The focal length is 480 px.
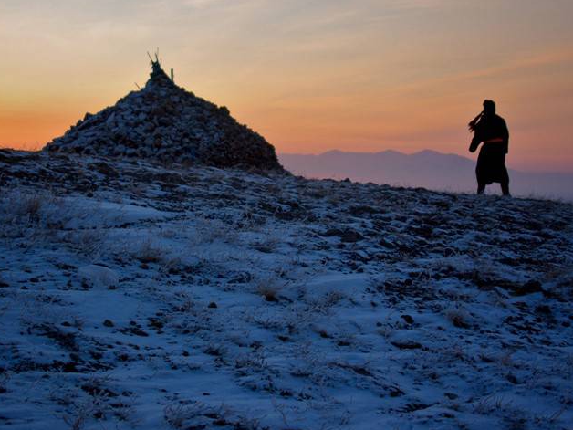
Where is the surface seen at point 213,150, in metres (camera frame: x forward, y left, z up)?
(16.03, 2.48, 2.19)

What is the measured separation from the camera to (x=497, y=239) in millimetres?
7957

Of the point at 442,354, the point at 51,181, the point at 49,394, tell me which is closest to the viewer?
the point at 49,394

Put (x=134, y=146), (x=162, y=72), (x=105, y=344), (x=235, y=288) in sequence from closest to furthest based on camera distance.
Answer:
(x=105, y=344) → (x=235, y=288) → (x=134, y=146) → (x=162, y=72)

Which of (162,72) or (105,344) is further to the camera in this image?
(162,72)

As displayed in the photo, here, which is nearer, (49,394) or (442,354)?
(49,394)

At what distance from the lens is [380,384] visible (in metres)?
3.37

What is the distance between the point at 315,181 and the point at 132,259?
8579 mm

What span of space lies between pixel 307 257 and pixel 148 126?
1191 cm

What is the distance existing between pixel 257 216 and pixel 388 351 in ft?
12.3

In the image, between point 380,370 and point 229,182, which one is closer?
point 380,370

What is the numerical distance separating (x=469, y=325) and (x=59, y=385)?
3494 mm

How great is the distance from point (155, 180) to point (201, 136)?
25.8 ft

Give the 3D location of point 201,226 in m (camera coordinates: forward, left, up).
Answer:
(6.04, 1.08, -0.15)

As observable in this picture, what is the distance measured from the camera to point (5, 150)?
28.7ft

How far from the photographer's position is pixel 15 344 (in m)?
2.94

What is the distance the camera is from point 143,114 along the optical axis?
1658cm

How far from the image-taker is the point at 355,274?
5.41m

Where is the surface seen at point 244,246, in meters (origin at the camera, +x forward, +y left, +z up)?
(5.72, 0.51, -0.38)

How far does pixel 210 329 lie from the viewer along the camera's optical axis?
3.76 m

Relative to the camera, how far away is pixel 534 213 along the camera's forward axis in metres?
10.7

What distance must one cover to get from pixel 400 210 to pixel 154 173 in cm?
487

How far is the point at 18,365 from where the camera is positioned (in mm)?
2783
